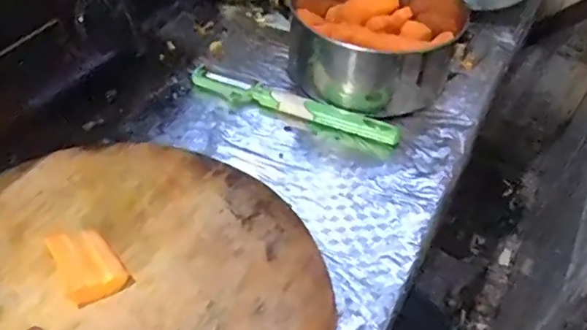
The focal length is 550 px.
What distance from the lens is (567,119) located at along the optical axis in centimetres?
110.9

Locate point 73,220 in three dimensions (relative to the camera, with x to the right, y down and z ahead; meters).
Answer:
(-0.129, 0.032, 0.323)

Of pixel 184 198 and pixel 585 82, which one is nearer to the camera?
pixel 184 198

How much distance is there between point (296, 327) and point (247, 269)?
44 mm

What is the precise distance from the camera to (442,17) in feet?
1.64

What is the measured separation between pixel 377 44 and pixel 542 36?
2.379 ft

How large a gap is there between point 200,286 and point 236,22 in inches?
11.93

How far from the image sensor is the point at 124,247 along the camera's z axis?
1.027 feet

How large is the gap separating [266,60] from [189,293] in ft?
0.83

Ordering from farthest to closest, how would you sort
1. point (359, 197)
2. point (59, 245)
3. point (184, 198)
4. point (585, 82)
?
point (585, 82), point (359, 197), point (184, 198), point (59, 245)

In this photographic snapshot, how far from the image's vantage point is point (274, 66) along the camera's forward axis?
48.6cm

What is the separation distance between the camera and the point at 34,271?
30.0cm

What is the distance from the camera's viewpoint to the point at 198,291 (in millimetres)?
299

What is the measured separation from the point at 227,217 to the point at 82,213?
0.09 metres

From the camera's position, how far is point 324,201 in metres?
0.38

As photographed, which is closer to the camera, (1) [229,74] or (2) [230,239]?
(2) [230,239]

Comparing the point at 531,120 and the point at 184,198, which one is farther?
the point at 531,120

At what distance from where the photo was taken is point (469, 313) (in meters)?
1.00

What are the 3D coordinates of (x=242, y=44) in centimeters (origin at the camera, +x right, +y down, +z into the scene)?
(-4.6, -11.0, 50.1)

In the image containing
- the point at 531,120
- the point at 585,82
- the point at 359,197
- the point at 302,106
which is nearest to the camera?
the point at 359,197

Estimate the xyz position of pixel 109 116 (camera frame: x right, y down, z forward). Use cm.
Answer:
(-14.2, -3.8, 42.6)

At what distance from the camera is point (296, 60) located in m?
0.47

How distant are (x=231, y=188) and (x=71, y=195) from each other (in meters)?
0.10
